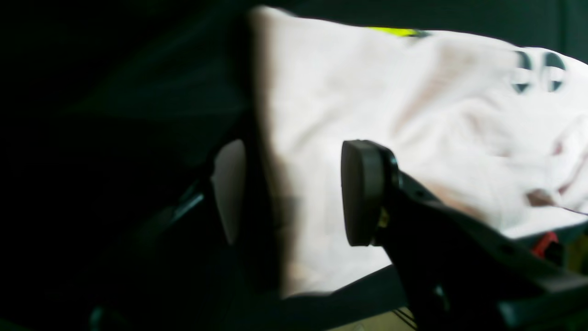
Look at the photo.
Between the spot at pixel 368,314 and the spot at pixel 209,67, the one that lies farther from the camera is the spot at pixel 368,314.
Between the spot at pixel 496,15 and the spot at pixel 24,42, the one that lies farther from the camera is the spot at pixel 496,15.
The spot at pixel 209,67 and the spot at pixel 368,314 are two hundred twenty-nine millimetres apart.
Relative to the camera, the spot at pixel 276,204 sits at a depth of one hundred seventy-one millimetres.
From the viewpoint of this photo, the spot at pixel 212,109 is one hundred fifty-four millimetres away.
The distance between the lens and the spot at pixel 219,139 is one hundred fifty-seven millimetres.
